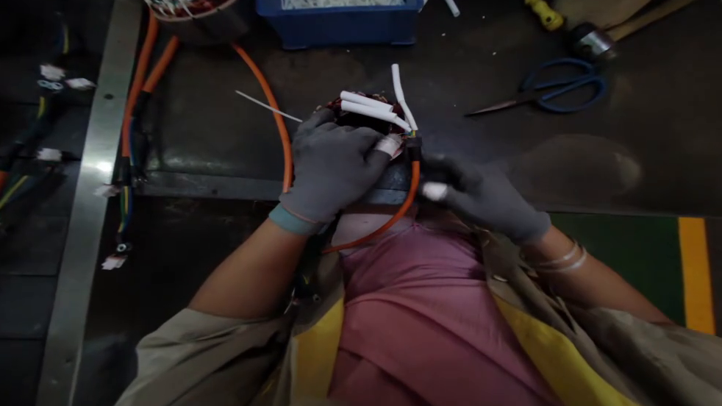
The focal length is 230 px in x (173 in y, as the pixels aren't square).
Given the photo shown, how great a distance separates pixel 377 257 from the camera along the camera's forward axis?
1.218ft

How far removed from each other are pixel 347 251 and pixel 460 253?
0.196 metres

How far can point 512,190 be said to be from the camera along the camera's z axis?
0.214 m

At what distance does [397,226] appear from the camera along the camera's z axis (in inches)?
17.57

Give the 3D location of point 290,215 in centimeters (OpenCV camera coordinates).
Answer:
(-6.5, 1.5, 23.3)

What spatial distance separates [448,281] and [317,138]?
0.246 meters

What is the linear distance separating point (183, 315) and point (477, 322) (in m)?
0.272

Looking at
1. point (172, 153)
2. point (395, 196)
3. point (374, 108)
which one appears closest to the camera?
point (374, 108)

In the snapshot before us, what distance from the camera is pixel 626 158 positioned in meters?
0.271

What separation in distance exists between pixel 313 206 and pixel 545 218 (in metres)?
0.235

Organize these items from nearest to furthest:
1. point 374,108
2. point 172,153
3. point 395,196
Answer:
point 374,108
point 395,196
point 172,153

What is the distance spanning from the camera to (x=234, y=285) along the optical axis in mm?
246

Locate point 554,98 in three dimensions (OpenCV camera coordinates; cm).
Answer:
(26.6, -19.2, 27.4)

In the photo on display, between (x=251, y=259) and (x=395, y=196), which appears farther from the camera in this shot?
(x=395, y=196)

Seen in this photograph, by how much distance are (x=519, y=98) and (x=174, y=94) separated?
0.484 m

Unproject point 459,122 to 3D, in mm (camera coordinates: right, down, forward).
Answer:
(137, -149, 297)

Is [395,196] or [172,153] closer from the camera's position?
[395,196]

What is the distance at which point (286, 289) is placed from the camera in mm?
269

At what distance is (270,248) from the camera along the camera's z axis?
0.790 feet

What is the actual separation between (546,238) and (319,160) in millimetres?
252

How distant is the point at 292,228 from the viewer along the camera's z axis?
230mm

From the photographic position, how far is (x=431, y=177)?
0.279m
